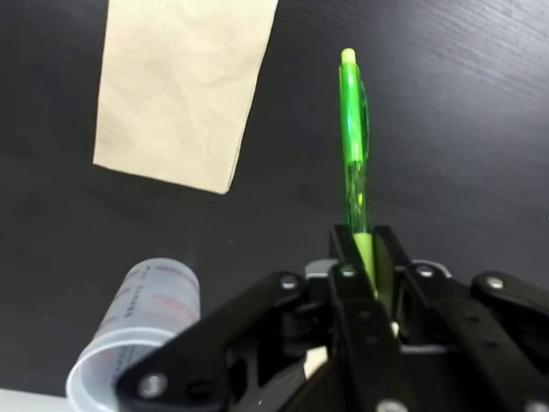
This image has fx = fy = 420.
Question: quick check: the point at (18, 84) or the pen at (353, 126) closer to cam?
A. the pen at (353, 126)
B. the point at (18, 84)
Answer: A.

